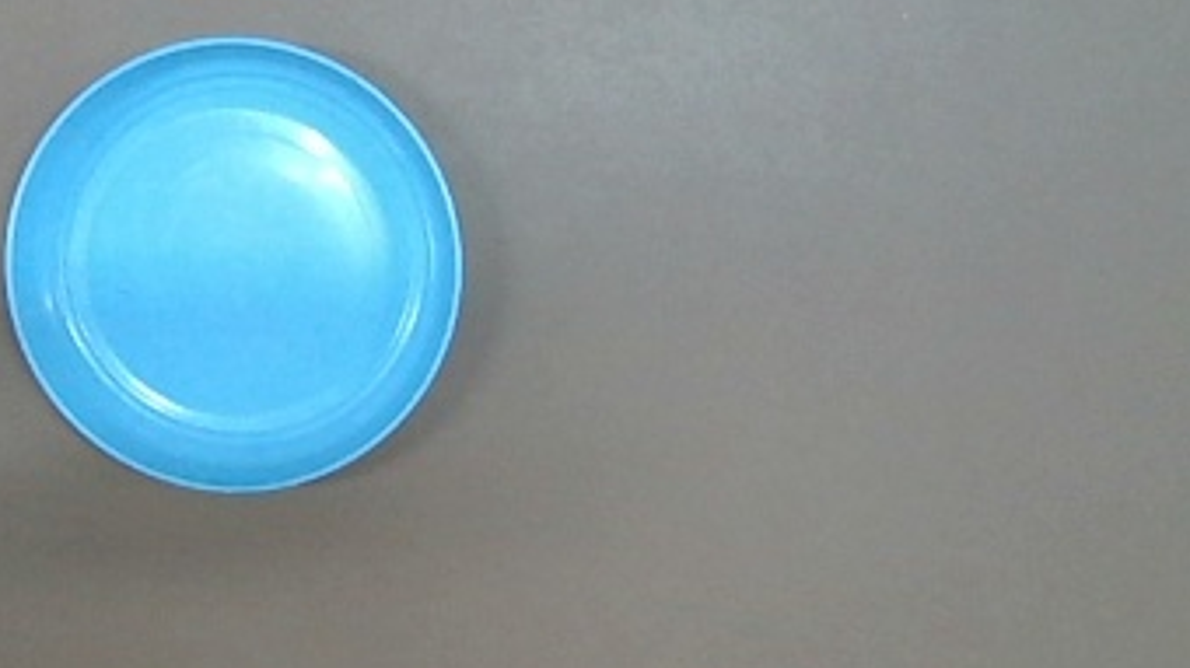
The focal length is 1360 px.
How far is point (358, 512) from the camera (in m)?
0.616
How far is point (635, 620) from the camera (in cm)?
62.1
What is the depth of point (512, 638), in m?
0.621
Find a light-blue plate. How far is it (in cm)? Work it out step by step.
Pixel: (236, 264)
Edge pixels: (8, 265), (460, 265)
Apparent size = 460 − 8 = 452 px
Physical size ≈ 19.6 cm
Depth = focal length × physical size ÷ apparent size = 1360 × 19.6 ÷ 452 = 59.0 cm
